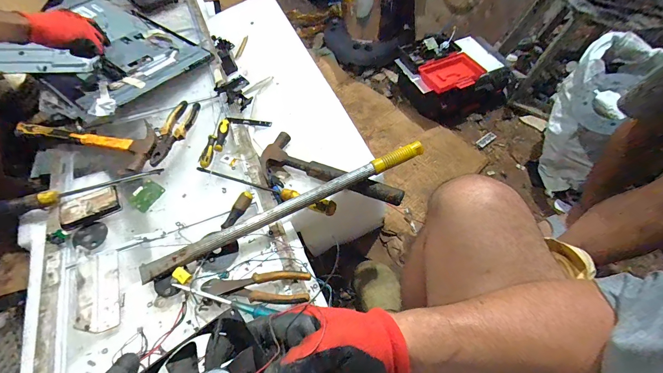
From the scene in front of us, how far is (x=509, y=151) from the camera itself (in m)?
1.080

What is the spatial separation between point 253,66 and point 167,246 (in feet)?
1.705

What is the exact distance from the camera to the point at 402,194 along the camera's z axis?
0.553 m

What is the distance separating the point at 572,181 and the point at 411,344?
3.211ft

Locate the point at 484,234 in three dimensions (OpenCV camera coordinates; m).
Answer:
(0.180, 0.056, 0.352)

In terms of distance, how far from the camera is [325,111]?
2.317 ft

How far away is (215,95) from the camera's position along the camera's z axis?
0.747m

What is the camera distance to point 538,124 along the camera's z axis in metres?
1.122

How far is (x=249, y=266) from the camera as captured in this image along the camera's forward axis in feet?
1.691

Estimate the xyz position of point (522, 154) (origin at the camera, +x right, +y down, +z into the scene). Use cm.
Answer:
(67.7, -11.2, 106.2)

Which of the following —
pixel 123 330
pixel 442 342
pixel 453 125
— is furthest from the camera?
pixel 453 125

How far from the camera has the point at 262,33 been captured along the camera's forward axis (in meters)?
0.872

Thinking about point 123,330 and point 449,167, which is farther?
point 449,167

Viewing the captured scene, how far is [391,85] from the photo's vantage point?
126.4cm

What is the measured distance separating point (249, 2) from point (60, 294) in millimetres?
949

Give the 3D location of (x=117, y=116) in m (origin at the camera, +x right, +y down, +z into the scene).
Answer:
(-0.514, -0.167, 0.717)

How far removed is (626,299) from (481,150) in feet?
2.977

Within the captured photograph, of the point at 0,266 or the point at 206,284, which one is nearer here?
the point at 206,284

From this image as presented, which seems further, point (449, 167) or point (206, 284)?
point (449, 167)

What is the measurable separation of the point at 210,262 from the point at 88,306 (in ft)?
0.612

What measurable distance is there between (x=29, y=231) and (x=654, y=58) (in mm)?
1478

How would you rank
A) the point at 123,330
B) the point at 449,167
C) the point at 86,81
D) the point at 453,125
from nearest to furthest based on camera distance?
the point at 123,330 → the point at 86,81 → the point at 449,167 → the point at 453,125

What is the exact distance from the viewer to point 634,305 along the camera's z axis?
9.99 inches
